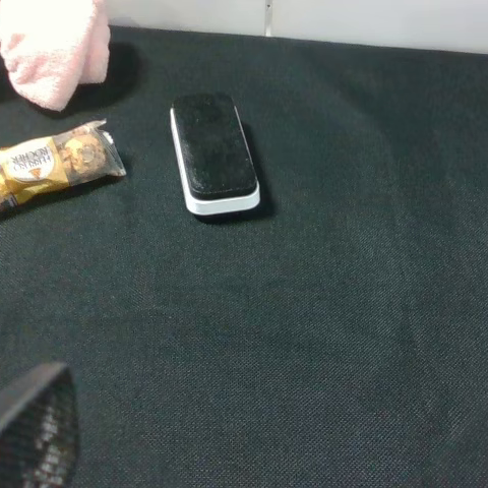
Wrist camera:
[request] What gripper opening do I need for the eraser? Round it.
[reply] 6 cm
